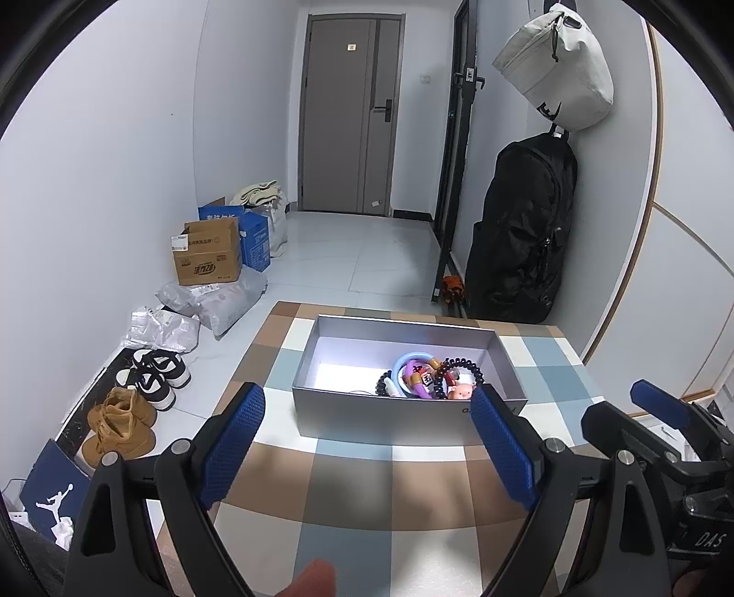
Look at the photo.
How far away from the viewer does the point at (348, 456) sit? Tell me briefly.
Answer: 20.6 cm from the camera.
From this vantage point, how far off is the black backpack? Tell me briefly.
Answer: Maybe 45.8 cm.
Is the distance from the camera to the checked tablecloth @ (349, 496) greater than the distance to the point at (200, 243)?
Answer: no
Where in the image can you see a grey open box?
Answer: (321, 409)
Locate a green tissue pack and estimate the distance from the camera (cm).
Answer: I don't see a green tissue pack.
